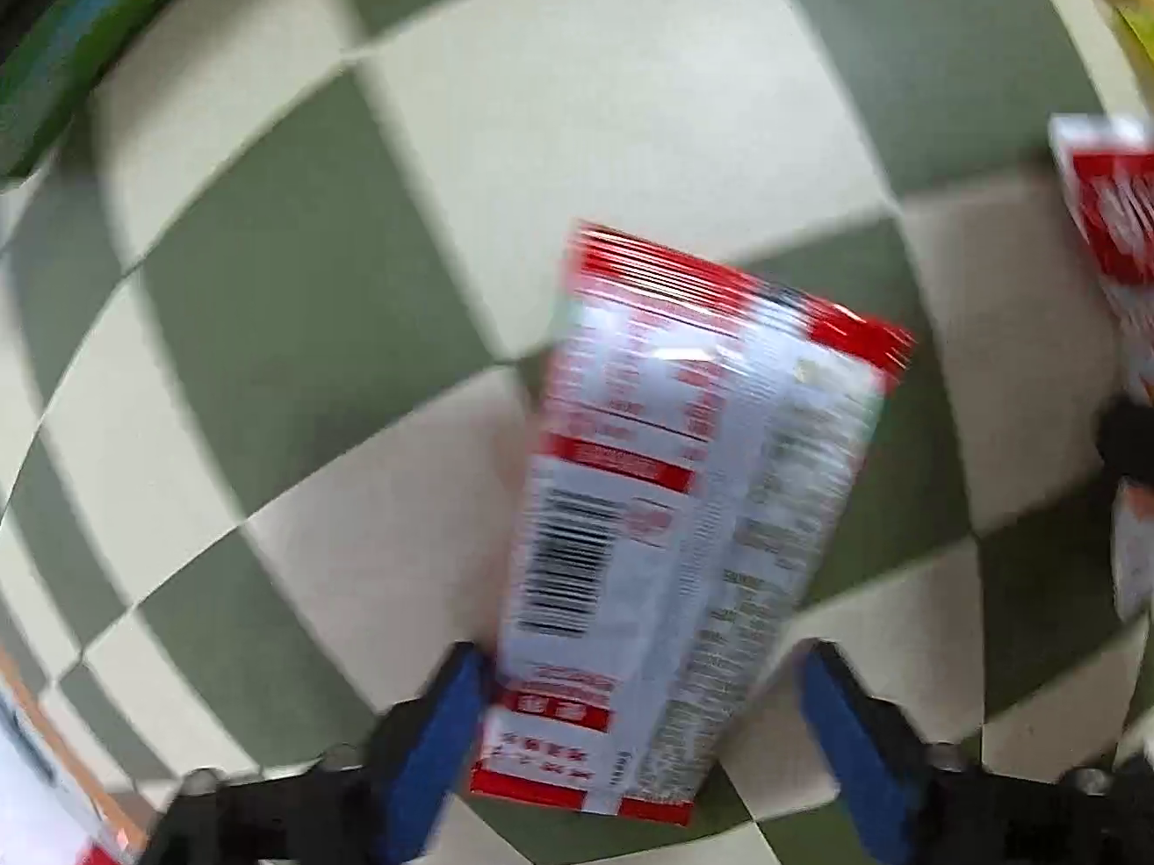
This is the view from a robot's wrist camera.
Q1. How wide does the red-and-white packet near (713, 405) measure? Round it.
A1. I'd say 0.06 m.

